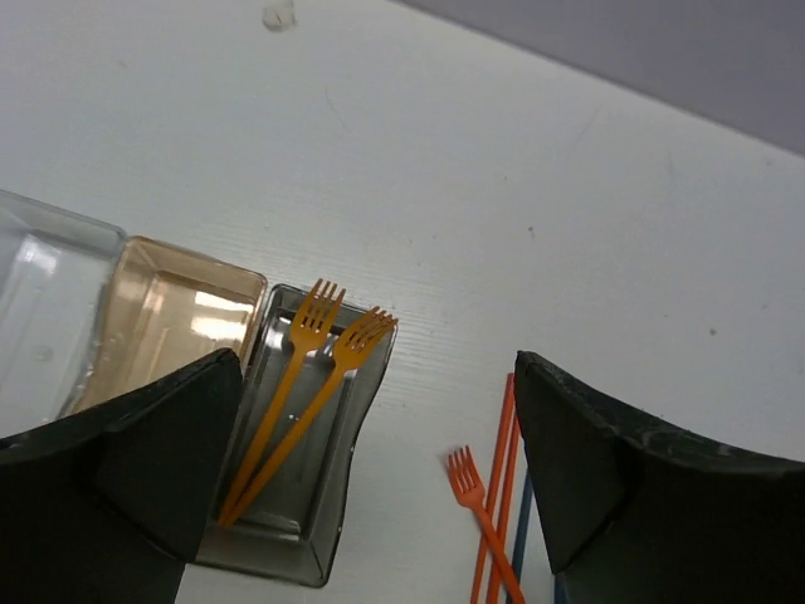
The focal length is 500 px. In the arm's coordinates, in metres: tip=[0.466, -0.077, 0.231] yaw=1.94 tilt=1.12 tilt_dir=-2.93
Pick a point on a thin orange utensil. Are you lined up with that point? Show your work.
Thin orange utensil: pixel (466, 481)
Spot straight below the gripper: (299, 388)
Offset right in the image ≈ 0.131 m
Offset up in the image ≈ -0.067 m
Image right, in the arm's axes = (cos(yaw), sin(yaw)) = (cos(1.94), sin(1.94)) = (-0.361, 0.933)
Image up, in the arm's axes = (-sin(yaw), cos(yaw)) = (-0.933, -0.361)
Move = offset right × image right + offset up × image up = 0.131 × (-0.361, 0.933) + (-0.067) × (-0.933, -0.361) = (0.015, 0.146) m
New position = tip + move = (0.466, -0.077) + (0.015, 0.146) = (0.481, 0.069) m
Distance to move = √(0.015² + 0.146²) = 0.147 m
Lined up (within 0.02 m)? 0.147 ≥ 0.02, so no
